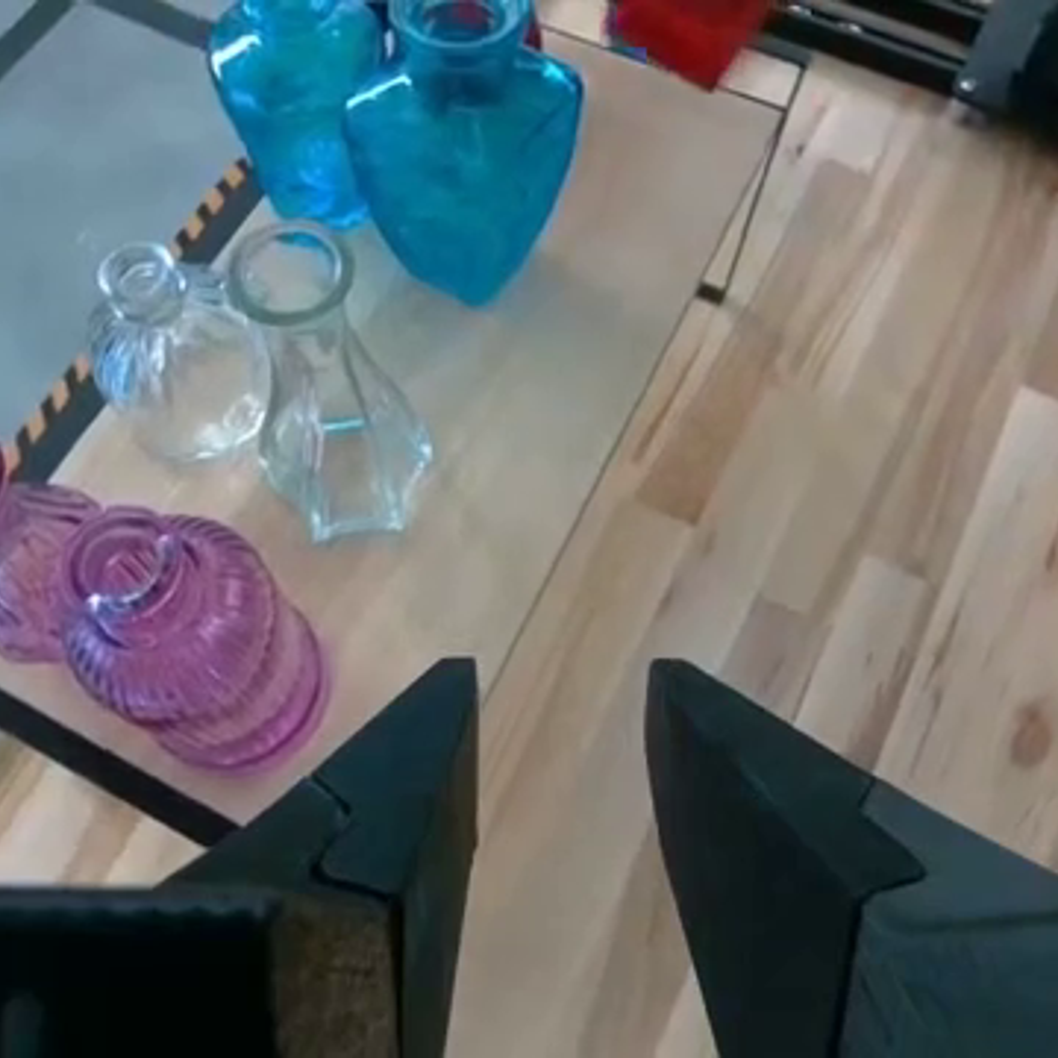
Is the ribbed pink vase seen at (192, 645) sitting left or right of the large teal-blue vase seen at (465, 113) in the photo?
Answer:
Left.
Ignoring horizontal offset, is the ribbed pink vase seen at (192, 645) down or up from the large teal-blue vase seen at (465, 113) in the frame?
Answer:
Down.
Is the ribbed pink vase seen at (192, 645) too wide to fit between gripper fingers opened all the way to 5 in? Answer yes or no.
Answer:
No.
